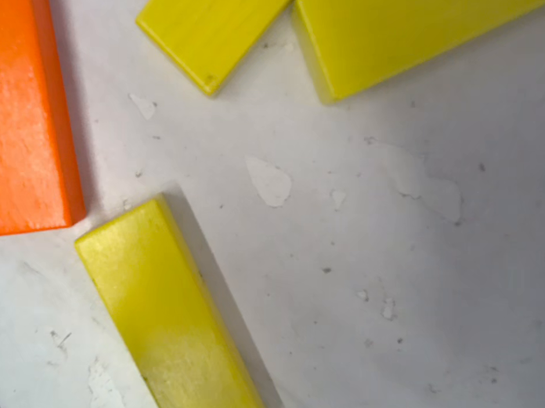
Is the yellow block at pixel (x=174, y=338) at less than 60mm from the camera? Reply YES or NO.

NO.

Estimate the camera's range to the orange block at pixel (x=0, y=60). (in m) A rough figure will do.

About 0.10m.

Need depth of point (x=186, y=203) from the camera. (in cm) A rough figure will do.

The camera is 13cm from point (x=186, y=203).

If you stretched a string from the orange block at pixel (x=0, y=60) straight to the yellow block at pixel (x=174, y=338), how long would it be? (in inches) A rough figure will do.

Somewhere around 4in.

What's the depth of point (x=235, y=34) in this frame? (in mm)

Roughly 110mm.

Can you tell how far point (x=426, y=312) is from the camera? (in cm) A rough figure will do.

Roughly 14cm from the viewpoint.

